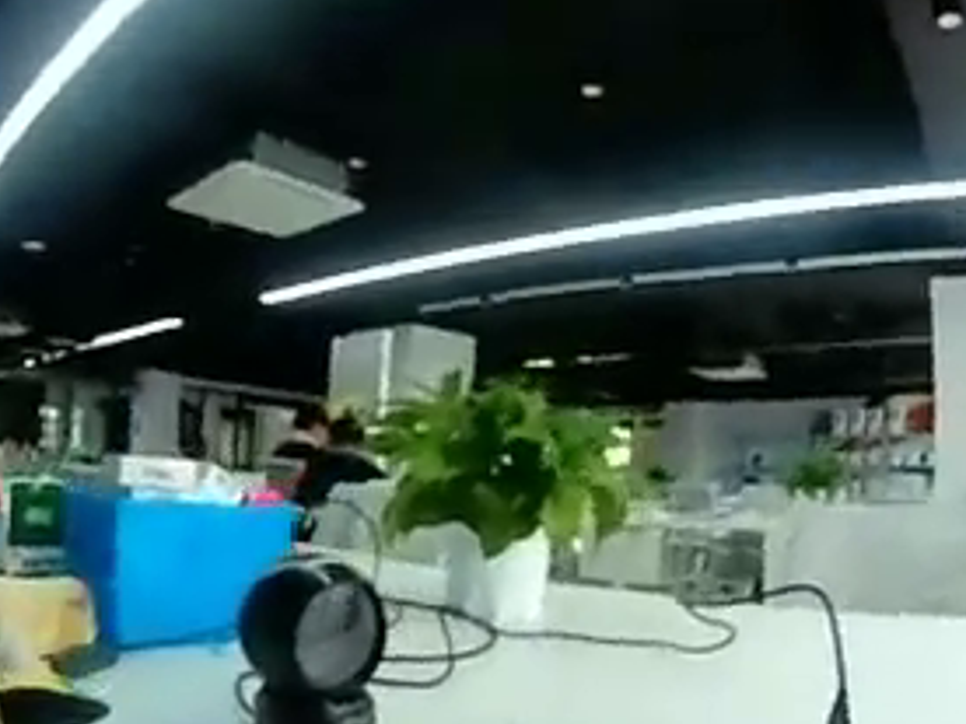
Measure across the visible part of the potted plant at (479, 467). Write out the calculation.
Physical size ≈ 26.2 cm
Endpoints: (407, 407), (569, 541)
Size in pixels = √((569 − 407)² + (541 − 407)²) = 210 px
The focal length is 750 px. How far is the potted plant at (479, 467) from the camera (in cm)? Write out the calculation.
Distance from the camera = focal length × physical size / size in pixels = 750 × 26.2 / 210 = 93.6 cm
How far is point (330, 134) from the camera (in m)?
3.611
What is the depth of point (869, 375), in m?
5.340
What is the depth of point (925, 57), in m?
2.635
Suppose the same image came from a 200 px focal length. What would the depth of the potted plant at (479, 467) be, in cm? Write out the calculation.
Distance from the camera = focal length × physical size / size in pixels = 200 × 26.2 / 210 = 25.0 cm
